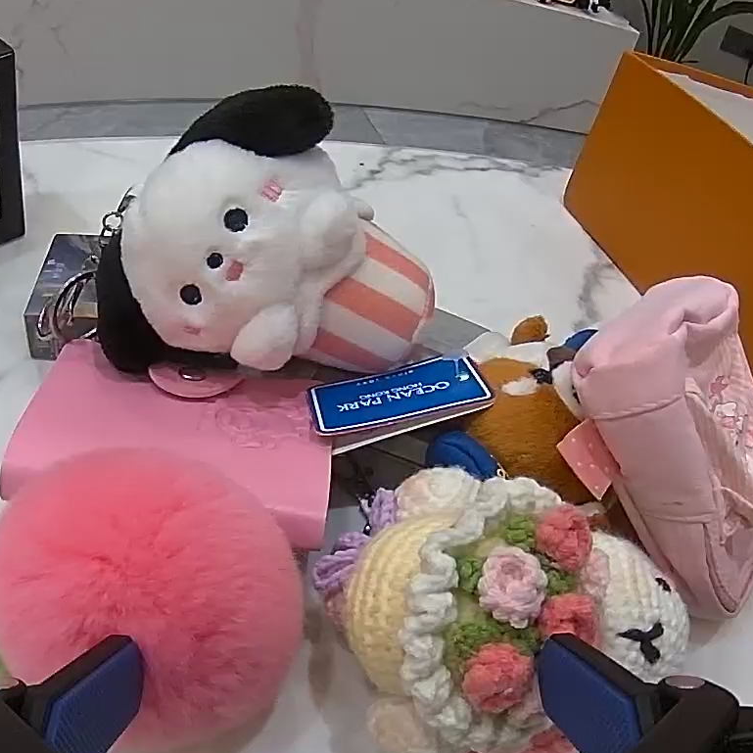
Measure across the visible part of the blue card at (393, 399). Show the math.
True size ≈ 6.0 cm
Edge pixels: (312, 420), (481, 378)
Size in the image = √((481 - 312)² + (420 - 378)²) = 174 px
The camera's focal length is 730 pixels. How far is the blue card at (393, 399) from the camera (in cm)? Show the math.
Distance from the camera = focal length · true size / size in the image = 730 · 6.0 / 174 = 25.2 cm
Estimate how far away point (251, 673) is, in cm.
16.7
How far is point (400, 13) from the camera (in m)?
1.24
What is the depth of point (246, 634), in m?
0.16
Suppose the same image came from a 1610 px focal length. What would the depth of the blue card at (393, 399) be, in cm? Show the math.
Distance from the camera = focal length · true size / size in the image = 1610 · 6.0 / 174 = 55.5 cm
